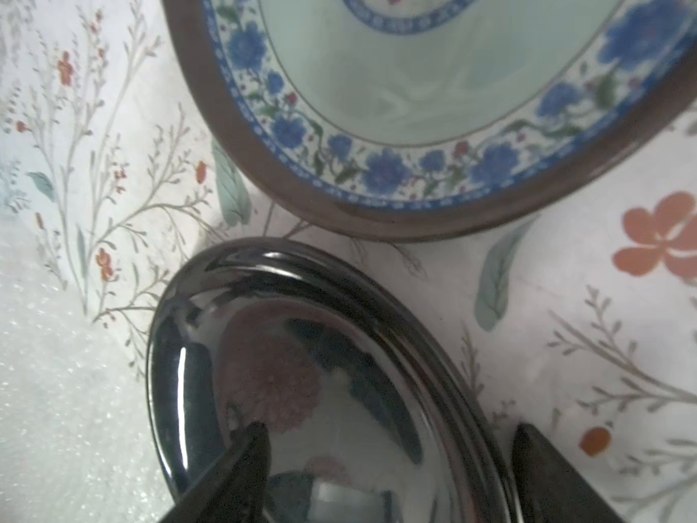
(1) sideways offset the bubble wrap at (70, 489) vs gripper
I need it in millimetres.
Solution: left 246
(2) How far ahead, along the approach direction, is the bubble wrap at (70, 489) from the gripper fingers, in millimetres?
Solution: 93
(3) For the gripper to line up with the bubble wrap at (70, 489), what vertical move in the gripper's own frame is needed, in millimetres?
Solution: down 180
